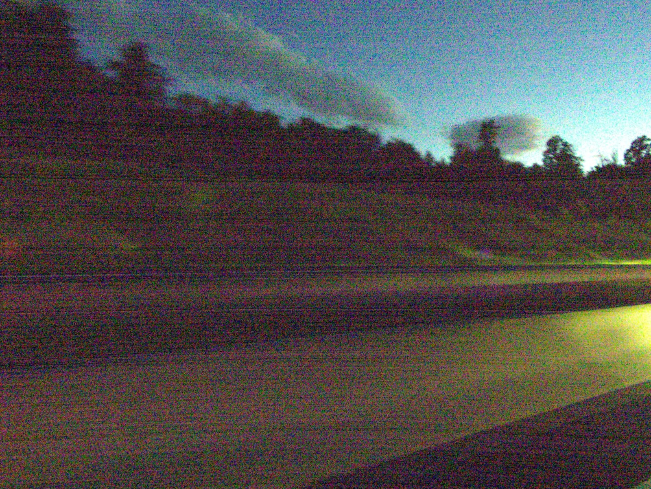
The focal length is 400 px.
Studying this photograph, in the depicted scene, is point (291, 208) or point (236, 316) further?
point (291, 208)

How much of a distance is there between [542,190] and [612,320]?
81555 millimetres

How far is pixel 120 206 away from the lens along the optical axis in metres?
25.3

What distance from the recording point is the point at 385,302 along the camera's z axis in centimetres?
505

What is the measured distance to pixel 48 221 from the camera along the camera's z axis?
22070 millimetres

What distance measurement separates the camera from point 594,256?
42.1 m

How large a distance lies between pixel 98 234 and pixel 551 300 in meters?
22.8

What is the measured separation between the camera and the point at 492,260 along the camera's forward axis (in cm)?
3074

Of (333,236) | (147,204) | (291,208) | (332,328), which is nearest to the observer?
(332,328)

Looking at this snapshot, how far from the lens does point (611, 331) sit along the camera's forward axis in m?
4.57

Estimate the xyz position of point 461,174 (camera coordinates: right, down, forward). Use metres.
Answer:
(26.84, -13.30, 78.08)

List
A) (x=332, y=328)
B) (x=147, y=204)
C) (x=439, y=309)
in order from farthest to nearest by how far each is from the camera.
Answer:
(x=147, y=204)
(x=439, y=309)
(x=332, y=328)

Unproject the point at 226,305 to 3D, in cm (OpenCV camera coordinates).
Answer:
(-100, 60, 409)

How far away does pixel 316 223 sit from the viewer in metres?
30.7

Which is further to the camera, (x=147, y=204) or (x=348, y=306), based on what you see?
(x=147, y=204)

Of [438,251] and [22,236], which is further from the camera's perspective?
[438,251]

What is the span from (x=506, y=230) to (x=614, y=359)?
40801 millimetres

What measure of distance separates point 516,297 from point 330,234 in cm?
2382

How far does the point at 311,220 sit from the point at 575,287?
24.5m

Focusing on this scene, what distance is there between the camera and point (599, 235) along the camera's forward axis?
167 feet

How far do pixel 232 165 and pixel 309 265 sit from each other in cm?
4571

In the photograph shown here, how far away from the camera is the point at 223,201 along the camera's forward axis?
96.6 ft

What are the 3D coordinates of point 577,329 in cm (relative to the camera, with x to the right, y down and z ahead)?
(276, 89, 427)
